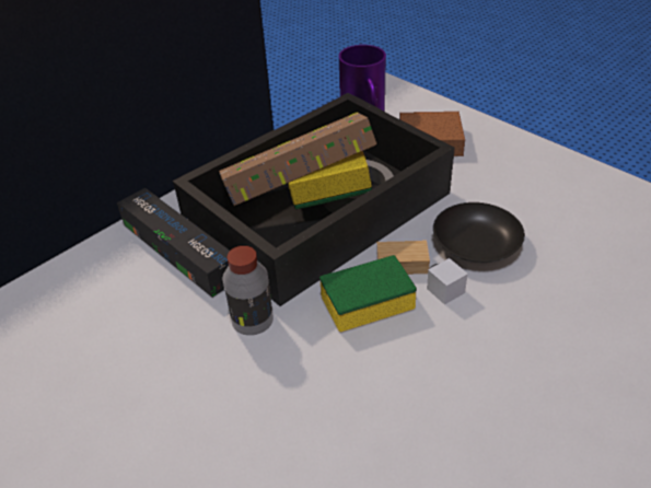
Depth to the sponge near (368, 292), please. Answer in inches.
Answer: approximately 29.8 in
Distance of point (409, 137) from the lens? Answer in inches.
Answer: approximately 36.4 in
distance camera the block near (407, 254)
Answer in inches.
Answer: approximately 32.2 in
